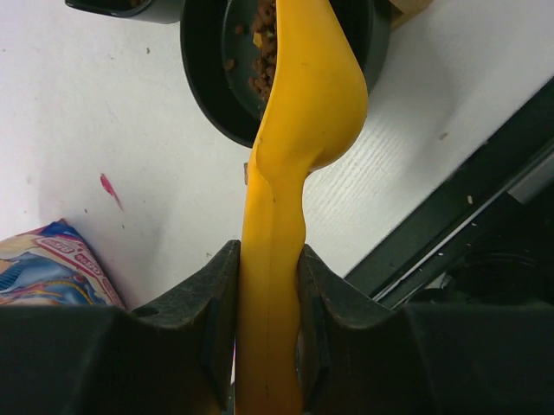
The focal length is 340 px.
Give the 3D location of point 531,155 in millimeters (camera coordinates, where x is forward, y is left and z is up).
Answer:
(178, -136, 27)

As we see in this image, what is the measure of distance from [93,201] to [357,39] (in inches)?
15.61

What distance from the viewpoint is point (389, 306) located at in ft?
0.803

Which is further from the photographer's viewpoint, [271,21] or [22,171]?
[22,171]

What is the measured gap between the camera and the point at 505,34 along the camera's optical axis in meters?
0.169

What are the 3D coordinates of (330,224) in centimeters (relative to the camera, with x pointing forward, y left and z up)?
(25.6, -4.1, -1.3)

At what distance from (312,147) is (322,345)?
80 millimetres

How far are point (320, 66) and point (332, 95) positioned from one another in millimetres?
11

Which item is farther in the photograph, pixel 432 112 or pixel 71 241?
pixel 71 241

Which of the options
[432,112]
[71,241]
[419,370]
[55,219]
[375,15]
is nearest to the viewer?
[419,370]

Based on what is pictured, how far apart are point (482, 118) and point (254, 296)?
159mm

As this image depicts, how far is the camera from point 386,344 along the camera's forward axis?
0.133 ft

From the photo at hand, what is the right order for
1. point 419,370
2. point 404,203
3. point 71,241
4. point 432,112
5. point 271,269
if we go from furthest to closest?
point 71,241 > point 404,203 > point 432,112 > point 271,269 > point 419,370

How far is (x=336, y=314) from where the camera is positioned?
6.9cm

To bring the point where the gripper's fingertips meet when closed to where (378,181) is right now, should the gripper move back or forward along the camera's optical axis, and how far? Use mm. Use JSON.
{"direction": "forward", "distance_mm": 77}

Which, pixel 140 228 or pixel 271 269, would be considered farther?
pixel 140 228

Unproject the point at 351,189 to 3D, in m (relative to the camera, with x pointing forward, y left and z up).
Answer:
(0.238, -0.053, 0.012)

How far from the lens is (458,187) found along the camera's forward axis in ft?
0.658

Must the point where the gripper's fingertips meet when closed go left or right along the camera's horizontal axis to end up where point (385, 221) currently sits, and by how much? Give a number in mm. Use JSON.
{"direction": "right", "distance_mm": 78}

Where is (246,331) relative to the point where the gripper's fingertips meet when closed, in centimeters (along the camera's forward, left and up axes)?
(-3.6, 0.7, -2.3)

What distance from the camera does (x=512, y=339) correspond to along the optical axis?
0.032 meters

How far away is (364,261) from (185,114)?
0.199 metres

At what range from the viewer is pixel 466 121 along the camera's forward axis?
7.43 inches

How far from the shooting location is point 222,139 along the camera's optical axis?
0.289m

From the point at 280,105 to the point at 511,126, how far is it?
0.438ft

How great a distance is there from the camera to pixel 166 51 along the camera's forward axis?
0.974 feet

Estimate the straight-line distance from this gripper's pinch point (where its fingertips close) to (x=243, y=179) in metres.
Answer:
0.148
